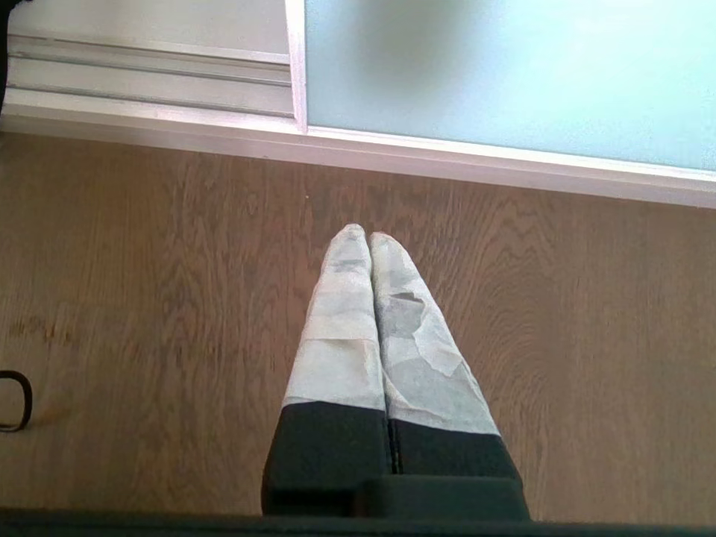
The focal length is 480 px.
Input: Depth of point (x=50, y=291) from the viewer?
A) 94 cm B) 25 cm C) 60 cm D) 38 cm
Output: C
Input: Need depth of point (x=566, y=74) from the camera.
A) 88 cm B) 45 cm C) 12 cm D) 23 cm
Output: B
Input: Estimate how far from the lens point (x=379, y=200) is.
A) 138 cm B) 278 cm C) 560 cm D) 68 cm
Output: D
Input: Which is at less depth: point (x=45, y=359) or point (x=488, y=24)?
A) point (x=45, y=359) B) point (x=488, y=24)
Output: B
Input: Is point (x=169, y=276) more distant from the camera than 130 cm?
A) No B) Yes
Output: A
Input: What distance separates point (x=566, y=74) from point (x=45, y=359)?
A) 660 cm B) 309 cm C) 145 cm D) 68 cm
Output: D
